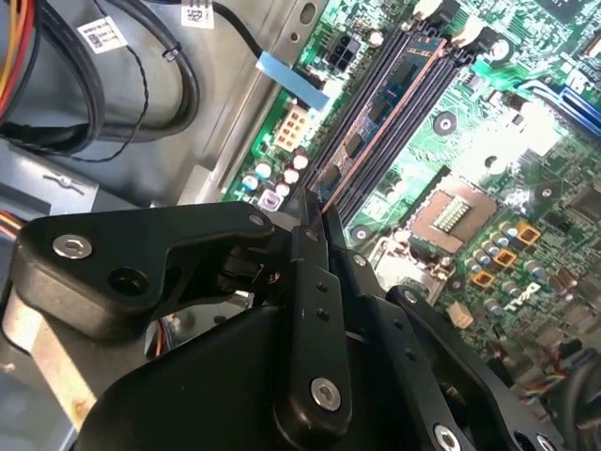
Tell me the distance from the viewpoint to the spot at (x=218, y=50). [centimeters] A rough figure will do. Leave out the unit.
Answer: 18
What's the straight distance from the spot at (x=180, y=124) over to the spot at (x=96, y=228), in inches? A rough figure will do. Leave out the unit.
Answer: 5
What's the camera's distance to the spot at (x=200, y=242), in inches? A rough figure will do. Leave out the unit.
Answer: 4
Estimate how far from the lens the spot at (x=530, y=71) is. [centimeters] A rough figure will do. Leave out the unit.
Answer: 18
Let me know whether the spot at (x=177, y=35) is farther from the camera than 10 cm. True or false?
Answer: true
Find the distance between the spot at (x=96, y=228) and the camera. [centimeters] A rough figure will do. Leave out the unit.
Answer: 8
